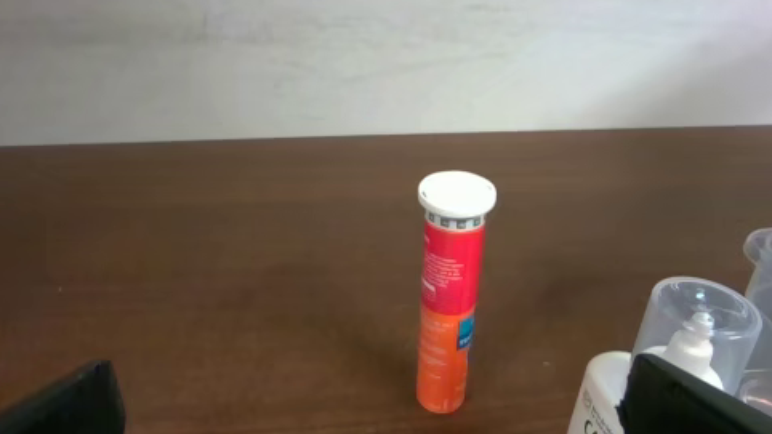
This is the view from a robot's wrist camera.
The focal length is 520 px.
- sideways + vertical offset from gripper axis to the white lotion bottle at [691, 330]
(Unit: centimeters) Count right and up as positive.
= [10.4, -4.1]
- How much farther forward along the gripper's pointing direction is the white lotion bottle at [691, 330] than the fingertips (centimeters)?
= 6.4
